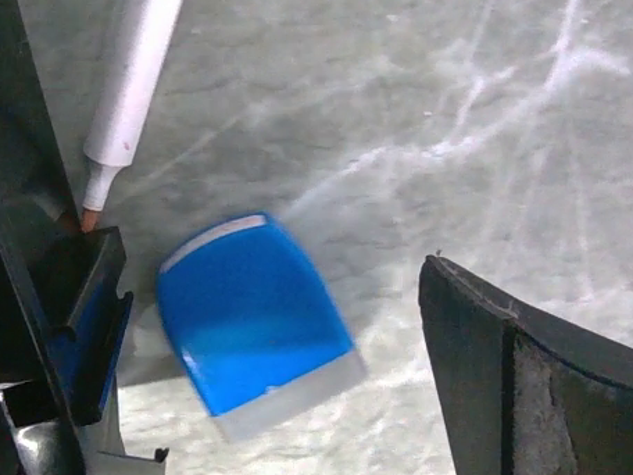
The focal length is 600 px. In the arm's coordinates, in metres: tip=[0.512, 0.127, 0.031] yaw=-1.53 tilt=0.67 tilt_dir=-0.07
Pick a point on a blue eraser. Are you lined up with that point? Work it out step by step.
Blue eraser: at (256, 331)
Where the gripper would land, going straight down: (245, 264)
Error right in the image ≈ 0.003 m
Error up in the image ≈ -0.017 m
Image right, in the arm's axes = (cos(yaw), sin(yaw)) = (cos(-1.53), sin(-1.53)) = (0.041, -0.999)
Image up, in the arm's axes = (-sin(yaw), cos(yaw)) = (0.999, 0.041)
Move = error right × image right + error up × image up = 0.003 × (0.041, -0.999) + (-0.017) × (0.999, 0.041) = (-0.017, -0.004) m
Goal = tip + move = (0.512, 0.127) + (-0.017, -0.004) = (0.495, 0.123) m
Distance to move = √((-0.017)² + (-0.004)²) = 0.017 m
Lined up (within 0.02 m)? 0.017 < 0.02, so yes
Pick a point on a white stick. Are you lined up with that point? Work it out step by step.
White stick: at (129, 109)
Where the gripper would land, going straight down: (245, 264)
Error right in the image ≈ -0.028 m
Error up in the image ≈ 0.038 m
Image right, in the arm's axes = (cos(yaw), sin(yaw)) = (cos(-1.53), sin(-1.53)) = (0.041, -0.999)
Image up, in the arm's axes = (-sin(yaw), cos(yaw)) = (0.999, 0.041)
Move = error right × image right + error up × image up = -0.028 × (0.041, -0.999) + 0.038 × (0.999, 0.041) = (0.037, 0.030) m
Goal = tip + move = (0.512, 0.127) + (0.037, 0.030) = (0.549, 0.157) m
Distance to move = √(0.037² + 0.030²) = 0.048 m
Lined up (within 0.02 m)? 0.048 ≥ 0.02, so no
